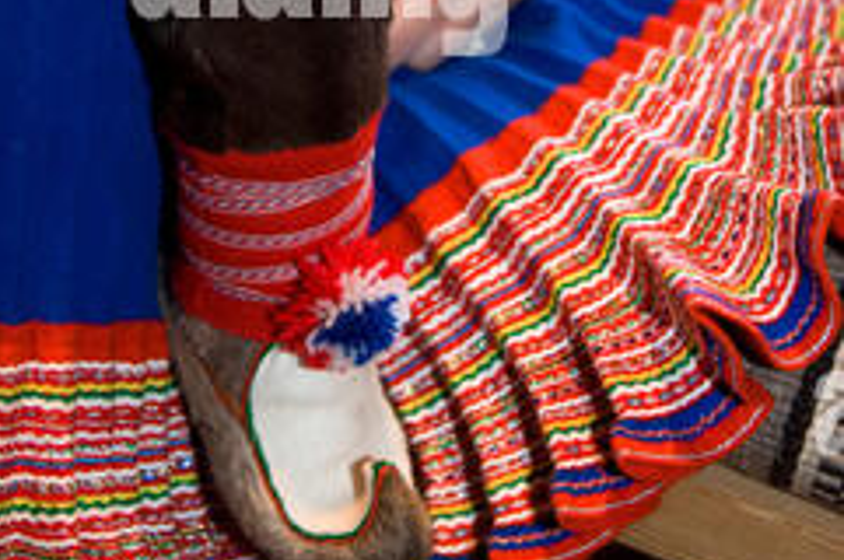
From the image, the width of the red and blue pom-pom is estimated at 58 millimetres.
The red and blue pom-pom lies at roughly 926 millimetres from the camera.
